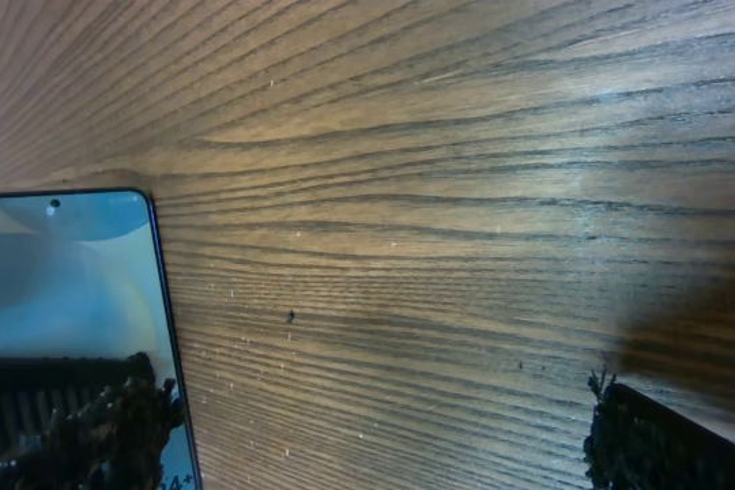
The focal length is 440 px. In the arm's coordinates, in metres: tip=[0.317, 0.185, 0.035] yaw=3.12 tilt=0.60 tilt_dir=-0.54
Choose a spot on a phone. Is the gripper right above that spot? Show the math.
Phone: pixel (60, 290)
Where the gripper would land: (463, 340)
Offset right in the image ≈ -0.166 m
Offset up in the image ≈ 0.001 m
Image right, in the arm's axes = (cos(yaw), sin(yaw)) = (cos(3.12), sin(3.12)) = (-1.000, 0.022)
Image up, in the arm's axes = (-sin(yaw), cos(yaw)) = (-0.022, -1.000)
Move = offset right × image right + offset up × image up = -0.166 × (-1.000, 0.022) + 0.001 × (-0.022, -1.000) = (0.166, -0.005) m
Target = tip + move = (0.317, 0.185) + (0.166, -0.005) = (0.483, 0.180) m
Length of the move = √(0.166² + (-0.005)²) = 0.166 m
Lined up (within 0.02 m)? 0.166 ≥ 0.02, so no
